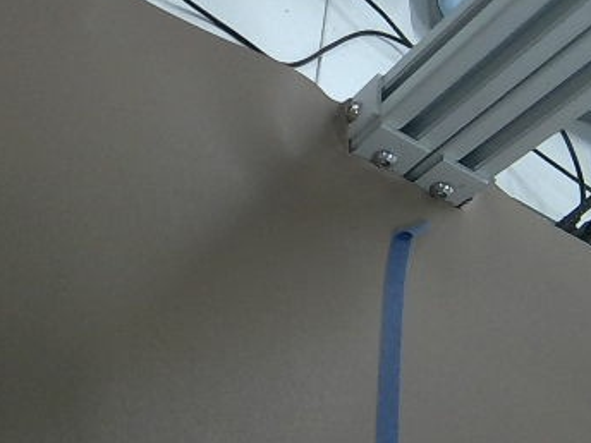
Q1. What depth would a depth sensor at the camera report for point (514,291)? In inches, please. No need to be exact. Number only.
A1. 15

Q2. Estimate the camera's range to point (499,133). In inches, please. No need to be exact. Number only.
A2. 13

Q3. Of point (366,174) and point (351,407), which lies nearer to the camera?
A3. point (351,407)

